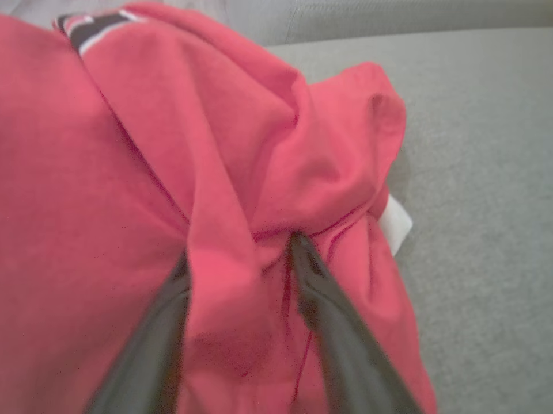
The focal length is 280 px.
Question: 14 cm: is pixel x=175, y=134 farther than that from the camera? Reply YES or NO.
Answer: NO

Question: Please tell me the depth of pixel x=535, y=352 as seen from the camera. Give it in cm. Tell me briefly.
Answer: Seen from the camera, pixel x=535, y=352 lies at a depth of 11.9 cm.

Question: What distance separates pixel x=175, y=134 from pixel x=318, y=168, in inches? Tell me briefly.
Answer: Taking depth into account, pixel x=175, y=134 and pixel x=318, y=168 are 2.0 in apart.

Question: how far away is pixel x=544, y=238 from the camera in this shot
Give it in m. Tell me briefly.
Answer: The distance from the camera to pixel x=544, y=238 is 0.150 m.

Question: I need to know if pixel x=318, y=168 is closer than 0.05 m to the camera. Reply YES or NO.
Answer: NO

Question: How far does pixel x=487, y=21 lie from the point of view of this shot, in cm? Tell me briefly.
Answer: The distance between the lens and pixel x=487, y=21 is 48.8 cm.

